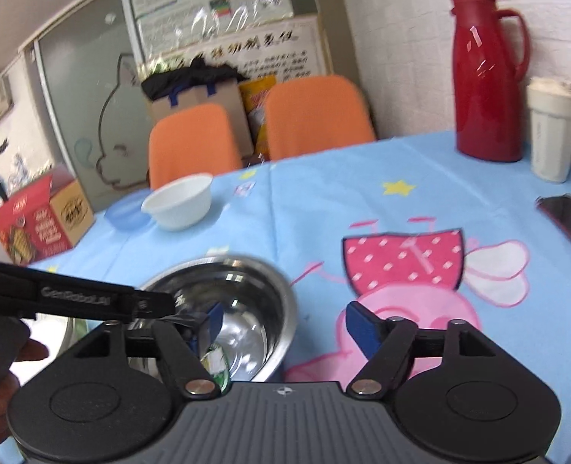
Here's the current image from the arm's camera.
Q: Could you estimate how far point (298, 233) is from the camera?
[A] 0.443 m
[B] 0.222 m
[C] 0.157 m
[D] 0.314 m
A: D
Q: Distance from point (498, 95) to point (298, 233)?
[A] 0.389 m
[B] 0.249 m
A: A
Q: Which is farther away in this picture, point (498, 95) or point (437, 233)?
[A] point (437, 233)
[B] point (498, 95)
A: B
Q: Tell me the distance from the viewpoint to point (350, 172).
[A] 0.704 m
[B] 0.432 m
A: B
Q: camera distance: point (306, 328) less than point (148, 11)?
[A] Yes
[B] No
A: A
